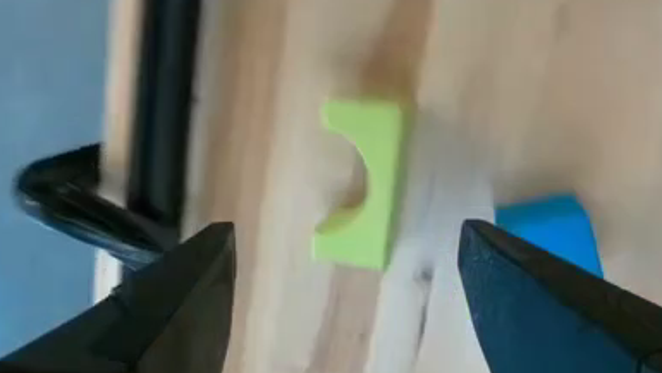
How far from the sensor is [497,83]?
0.21m

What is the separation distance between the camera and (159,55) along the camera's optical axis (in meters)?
0.23

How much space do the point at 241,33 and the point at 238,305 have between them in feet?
0.40

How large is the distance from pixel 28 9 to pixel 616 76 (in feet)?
4.40

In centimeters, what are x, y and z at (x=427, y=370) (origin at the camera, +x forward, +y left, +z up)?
(24.0, -4.0, -7.7)

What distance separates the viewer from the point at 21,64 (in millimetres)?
1248

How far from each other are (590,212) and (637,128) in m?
0.03

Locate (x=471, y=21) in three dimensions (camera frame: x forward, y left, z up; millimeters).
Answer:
(205, -52, 61)

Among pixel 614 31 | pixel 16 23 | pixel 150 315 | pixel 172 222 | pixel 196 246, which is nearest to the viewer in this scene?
pixel 150 315

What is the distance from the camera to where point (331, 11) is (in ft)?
0.71

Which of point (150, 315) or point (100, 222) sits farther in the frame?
point (100, 222)

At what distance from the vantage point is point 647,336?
0.215 feet

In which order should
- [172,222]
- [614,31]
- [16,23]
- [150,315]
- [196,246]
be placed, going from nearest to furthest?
[150,315], [196,246], [614,31], [172,222], [16,23]

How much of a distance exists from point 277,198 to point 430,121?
72 millimetres

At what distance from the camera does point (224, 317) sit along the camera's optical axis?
0.09 metres

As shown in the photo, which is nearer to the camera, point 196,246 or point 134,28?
point 196,246

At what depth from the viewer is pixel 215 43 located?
0.761 feet

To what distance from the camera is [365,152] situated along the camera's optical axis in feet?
0.65

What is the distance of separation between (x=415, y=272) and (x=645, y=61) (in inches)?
4.51

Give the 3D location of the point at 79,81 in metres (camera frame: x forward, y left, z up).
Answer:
(1.216, 0.568, 0.236)

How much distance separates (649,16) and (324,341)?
17.8cm

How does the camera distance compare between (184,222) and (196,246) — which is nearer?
(196,246)

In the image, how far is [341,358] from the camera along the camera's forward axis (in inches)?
9.81
